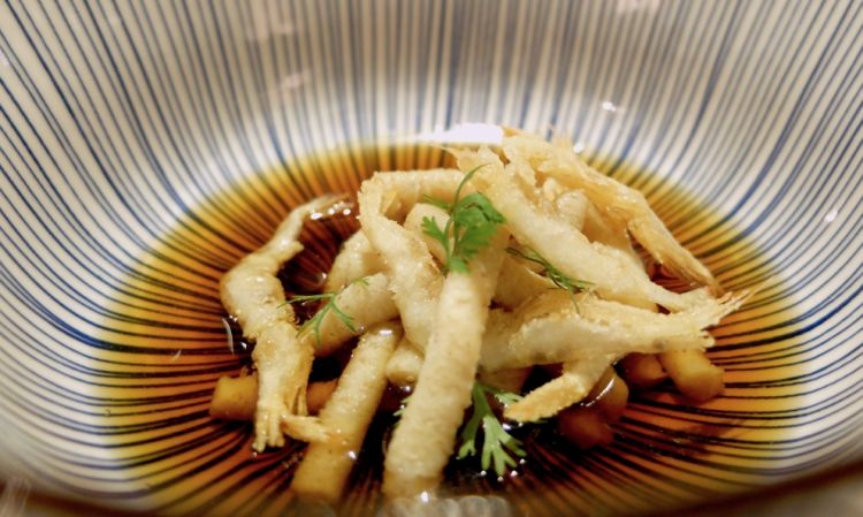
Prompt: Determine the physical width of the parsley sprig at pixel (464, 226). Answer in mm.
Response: 12 millimeters

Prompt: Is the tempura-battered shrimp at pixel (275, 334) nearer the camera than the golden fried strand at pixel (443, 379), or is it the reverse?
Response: the golden fried strand

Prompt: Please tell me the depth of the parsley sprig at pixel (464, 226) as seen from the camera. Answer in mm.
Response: 198 millimeters

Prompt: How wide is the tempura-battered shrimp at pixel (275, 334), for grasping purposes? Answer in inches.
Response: 0.5 inches

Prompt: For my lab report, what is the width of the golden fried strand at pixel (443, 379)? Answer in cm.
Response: 0.9 centimeters

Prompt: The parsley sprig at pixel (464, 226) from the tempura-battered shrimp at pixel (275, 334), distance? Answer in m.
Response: 0.045 meters

